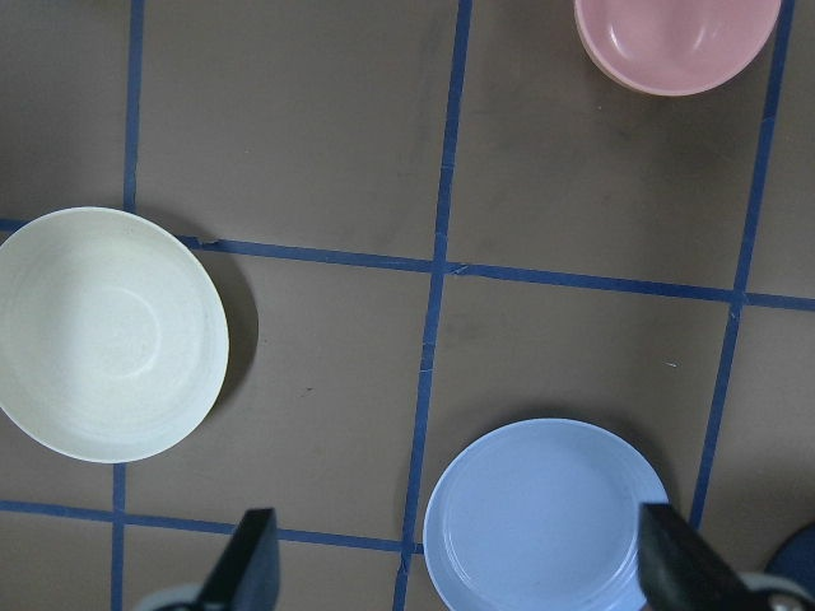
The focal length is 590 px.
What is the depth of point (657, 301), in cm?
47.0
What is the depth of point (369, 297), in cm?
47.4
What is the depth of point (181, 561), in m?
0.509
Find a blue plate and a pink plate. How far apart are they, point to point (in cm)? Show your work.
Blue plate: pixel (532, 516), depth ≈ 49.5 cm
Pink plate: pixel (664, 47), depth ≈ 43.3 cm
Gap in the image plane ≈ 37.4 cm
Depth gap = 49.5 − 43.3 = 6.2 cm
Total distance = √(gap in the image plane² + depth gap²) = √(37.4² + 6.2²) = 37.9 cm
